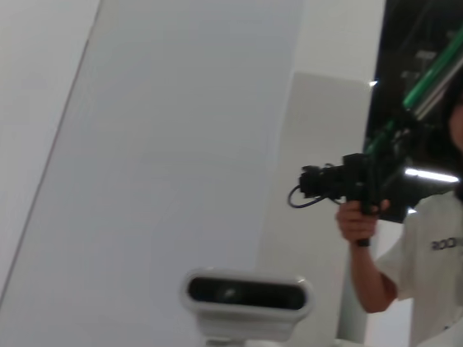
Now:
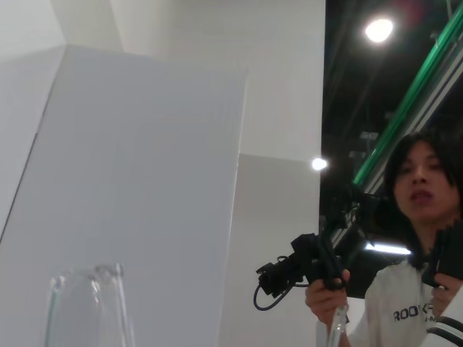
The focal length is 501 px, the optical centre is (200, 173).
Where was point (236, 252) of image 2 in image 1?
[275, 168]
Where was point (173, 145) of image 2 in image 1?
[224, 59]
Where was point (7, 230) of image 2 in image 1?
[59, 136]
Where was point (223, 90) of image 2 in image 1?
[281, 2]
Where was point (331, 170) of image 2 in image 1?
[380, 89]
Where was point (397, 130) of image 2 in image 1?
[458, 50]
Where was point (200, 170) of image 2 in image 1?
[250, 88]
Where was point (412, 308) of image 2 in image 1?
[450, 240]
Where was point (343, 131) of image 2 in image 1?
[398, 47]
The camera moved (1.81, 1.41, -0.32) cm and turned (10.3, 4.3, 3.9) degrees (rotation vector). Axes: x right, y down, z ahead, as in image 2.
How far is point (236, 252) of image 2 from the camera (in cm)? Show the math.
Match in image 1: (275, 168)
Lens distortion: small
With the camera's turn undone = (275, 168) rotated by (-10.3, -4.3, -3.9) degrees = (240, 255)
Parallax in x = 240 - 236 = 4 px, too small to triangulate
Depth by eye ≈ 214.3 cm
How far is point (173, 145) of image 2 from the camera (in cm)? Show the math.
Match in image 1: (224, 59)
Lens distortion: small
With the camera's turn undone = (224, 59) rotated by (-10.3, -4.3, -3.9) degrees = (182, 151)
Parallax in x = 182 - 173 = 9 px, too small to triangulate
Depth by eye ≈ 100.3 cm
